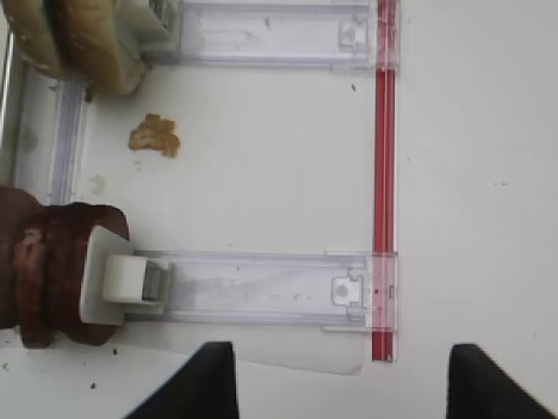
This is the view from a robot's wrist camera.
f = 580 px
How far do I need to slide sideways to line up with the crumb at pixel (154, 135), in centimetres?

10cm left, approximately.

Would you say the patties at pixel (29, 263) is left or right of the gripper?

Hmm, left.

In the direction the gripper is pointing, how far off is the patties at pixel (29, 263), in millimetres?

Around 112mm to go.

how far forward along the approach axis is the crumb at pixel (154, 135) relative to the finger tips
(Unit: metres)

Looks like 0.20m.

